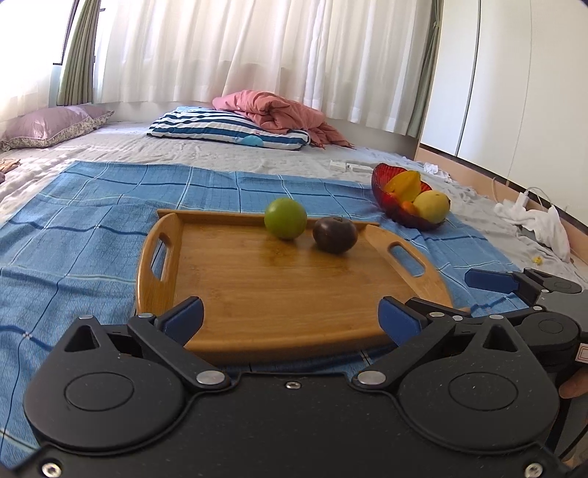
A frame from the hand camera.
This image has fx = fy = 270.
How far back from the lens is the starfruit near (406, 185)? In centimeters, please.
approx. 60.9 centimeters
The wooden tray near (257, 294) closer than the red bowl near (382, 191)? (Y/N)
Y
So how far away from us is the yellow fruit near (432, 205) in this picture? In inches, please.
approx. 21.7 inches
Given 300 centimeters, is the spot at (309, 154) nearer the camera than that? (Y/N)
Y
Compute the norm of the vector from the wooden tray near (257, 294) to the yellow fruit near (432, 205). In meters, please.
approx. 0.453 meters
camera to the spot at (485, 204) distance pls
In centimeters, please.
approx. 92.9 centimeters
